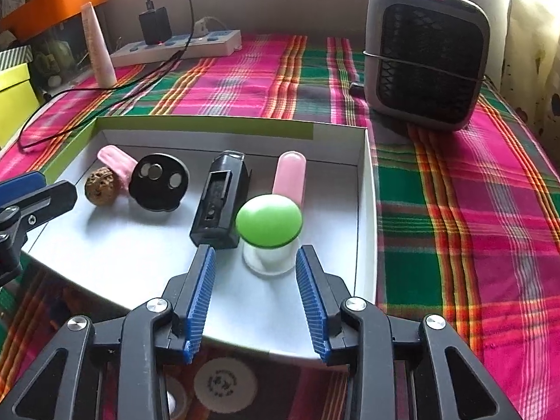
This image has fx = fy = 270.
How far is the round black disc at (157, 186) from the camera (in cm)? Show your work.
Actual size: about 4.1 cm
Edge pixels: (150, 211), (167, 154)
Apparent size = sqrt((167 - 150)^2 + (211 - 154)^2) = 59 px
Depth = focal length * actual size / apparent size = 270 * 4.1 / 59 = 18.8 cm
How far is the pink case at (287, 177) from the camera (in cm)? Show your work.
Actual size: about 1.8 cm
Edge pixels: (275, 176), (305, 179)
Apparent size = sqrt((305 - 275)^2 + (179 - 176)^2) = 30 px
Depth = focal length * actual size / apparent size = 270 * 1.8 / 30 = 16.2 cm
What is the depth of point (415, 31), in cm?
16.9
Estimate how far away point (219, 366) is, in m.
0.10
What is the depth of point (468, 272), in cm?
12.5
